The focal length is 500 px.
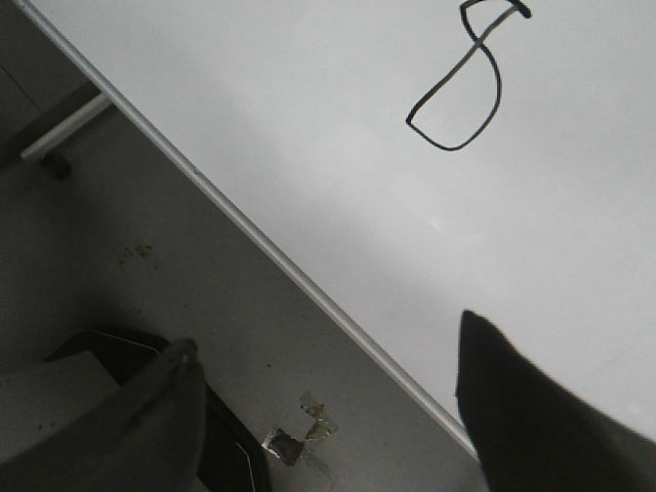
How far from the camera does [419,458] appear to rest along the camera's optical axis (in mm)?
958

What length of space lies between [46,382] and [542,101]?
779mm

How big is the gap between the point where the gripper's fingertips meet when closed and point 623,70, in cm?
22.2

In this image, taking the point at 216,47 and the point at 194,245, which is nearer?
the point at 216,47

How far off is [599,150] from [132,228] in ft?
3.31

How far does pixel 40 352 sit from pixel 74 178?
37.4 centimetres

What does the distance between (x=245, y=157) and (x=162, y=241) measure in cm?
71.0

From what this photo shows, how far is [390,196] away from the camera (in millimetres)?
368

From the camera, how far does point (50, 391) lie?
74.2 cm

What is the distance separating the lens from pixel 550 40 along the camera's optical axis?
0.854ft

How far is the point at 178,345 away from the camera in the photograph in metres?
0.11

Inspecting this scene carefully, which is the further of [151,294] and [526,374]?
[151,294]

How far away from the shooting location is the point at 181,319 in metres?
1.04

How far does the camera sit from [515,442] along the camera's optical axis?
8.9 centimetres

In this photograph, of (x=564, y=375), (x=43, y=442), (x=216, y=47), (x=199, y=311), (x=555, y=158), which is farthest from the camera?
(x=199, y=311)

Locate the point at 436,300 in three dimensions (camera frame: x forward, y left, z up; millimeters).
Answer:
(382, -79, -50)

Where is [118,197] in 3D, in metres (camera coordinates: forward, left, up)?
(1.108, 0.469, 0.083)

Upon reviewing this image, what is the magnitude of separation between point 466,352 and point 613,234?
216 mm

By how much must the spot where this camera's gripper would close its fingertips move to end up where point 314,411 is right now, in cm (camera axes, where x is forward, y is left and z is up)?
(87.3, 3.5, -31.5)

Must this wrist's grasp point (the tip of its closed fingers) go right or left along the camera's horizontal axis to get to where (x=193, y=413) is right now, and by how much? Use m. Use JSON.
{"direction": "left", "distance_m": 0.030}

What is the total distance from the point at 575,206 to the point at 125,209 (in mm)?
1008

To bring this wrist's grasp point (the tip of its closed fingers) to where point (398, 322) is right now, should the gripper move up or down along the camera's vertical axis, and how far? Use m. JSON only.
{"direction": "down", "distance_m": 0.040}

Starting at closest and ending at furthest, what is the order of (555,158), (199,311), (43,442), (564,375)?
1. (43,442)
2. (555,158)
3. (564,375)
4. (199,311)

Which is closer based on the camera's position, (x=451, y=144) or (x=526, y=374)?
(x=526, y=374)

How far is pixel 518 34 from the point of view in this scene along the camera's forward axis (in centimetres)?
26.9

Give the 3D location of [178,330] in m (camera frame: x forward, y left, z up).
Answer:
(1.039, 0.316, -0.197)

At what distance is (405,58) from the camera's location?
1.044 feet
